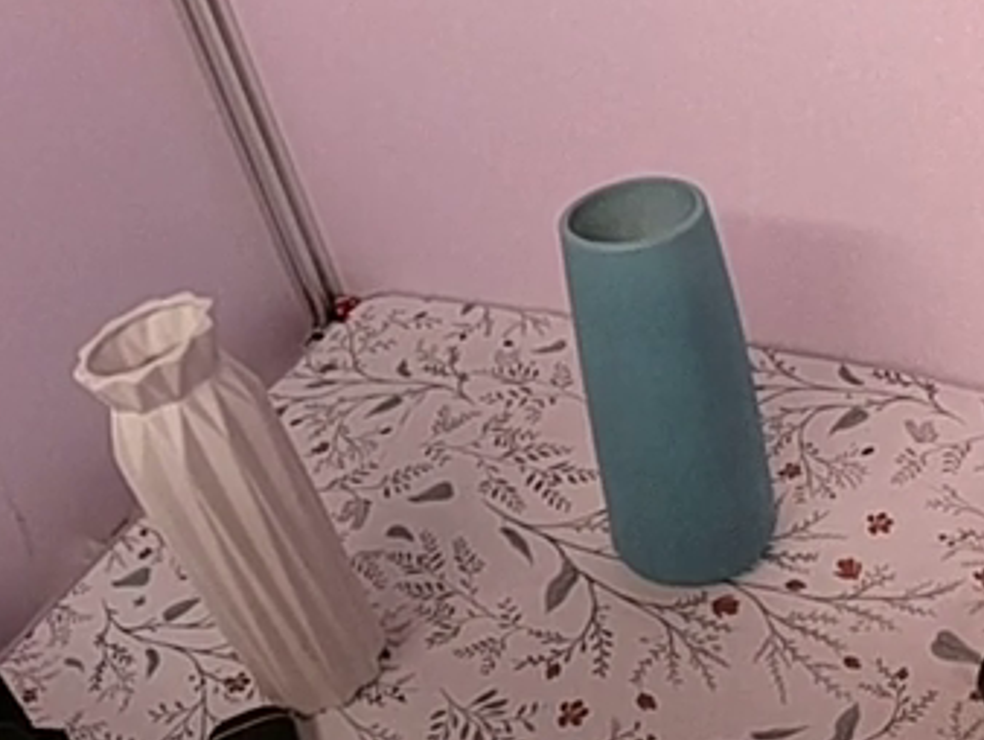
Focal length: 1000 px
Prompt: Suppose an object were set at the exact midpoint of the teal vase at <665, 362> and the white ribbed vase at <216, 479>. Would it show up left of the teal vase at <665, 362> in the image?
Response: yes

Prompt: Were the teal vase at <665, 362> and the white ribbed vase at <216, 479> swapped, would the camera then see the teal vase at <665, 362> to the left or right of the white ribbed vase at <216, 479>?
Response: left

